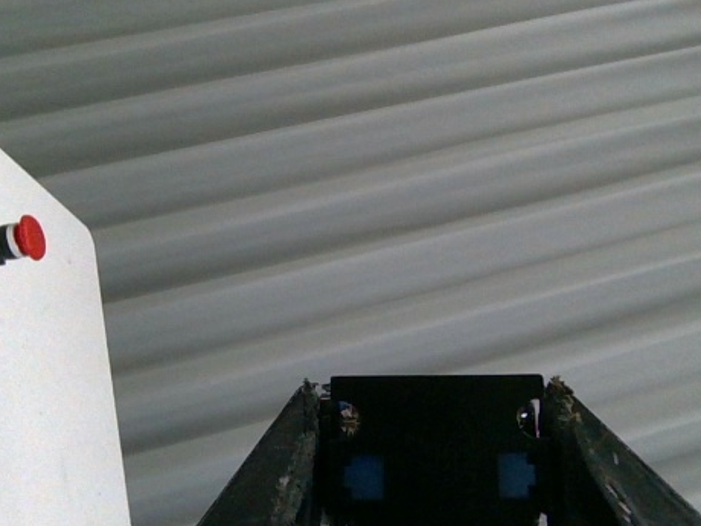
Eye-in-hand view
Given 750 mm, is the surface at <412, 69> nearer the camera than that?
no
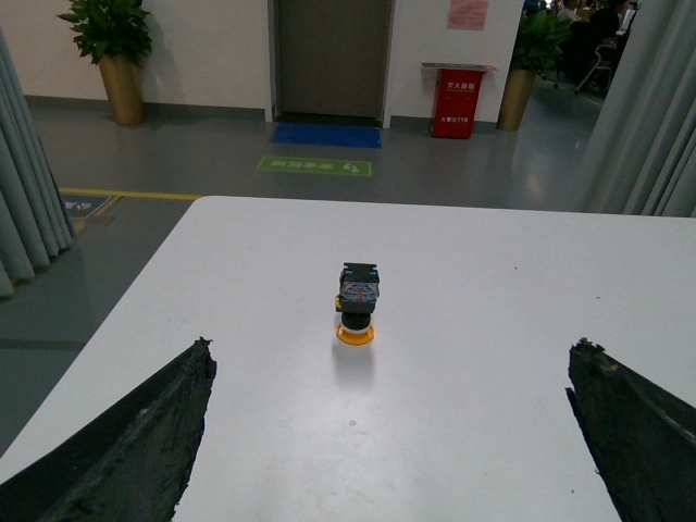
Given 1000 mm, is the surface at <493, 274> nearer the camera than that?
yes
